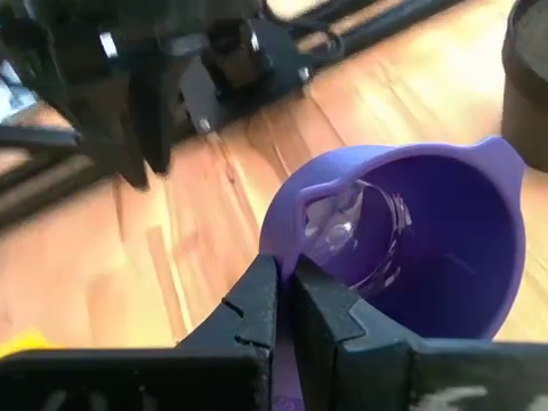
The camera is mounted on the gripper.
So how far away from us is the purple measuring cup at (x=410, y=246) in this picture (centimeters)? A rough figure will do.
Depth: 14 cm.
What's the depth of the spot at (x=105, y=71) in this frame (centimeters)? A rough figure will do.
It's about 15 cm away.
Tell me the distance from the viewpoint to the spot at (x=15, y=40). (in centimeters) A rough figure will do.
I'd estimate 14 cm.
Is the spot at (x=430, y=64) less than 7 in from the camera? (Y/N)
N
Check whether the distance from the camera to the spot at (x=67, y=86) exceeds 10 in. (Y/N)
N
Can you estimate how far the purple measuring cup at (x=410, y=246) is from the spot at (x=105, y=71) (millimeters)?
I'd say 143 mm.
